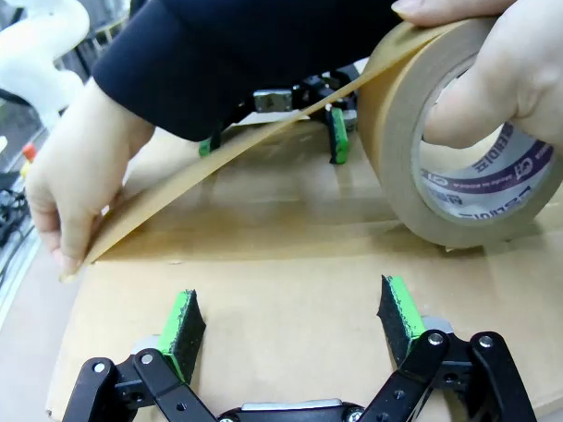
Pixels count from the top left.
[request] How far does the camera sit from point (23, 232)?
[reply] About 56.6 cm.
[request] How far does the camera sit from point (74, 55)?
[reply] About 276.9 cm.
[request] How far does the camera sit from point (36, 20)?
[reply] About 41.4 cm.
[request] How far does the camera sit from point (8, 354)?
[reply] About 24.2 cm.
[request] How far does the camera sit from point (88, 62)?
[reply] About 304.4 cm.
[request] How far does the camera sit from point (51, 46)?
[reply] About 45.8 cm.
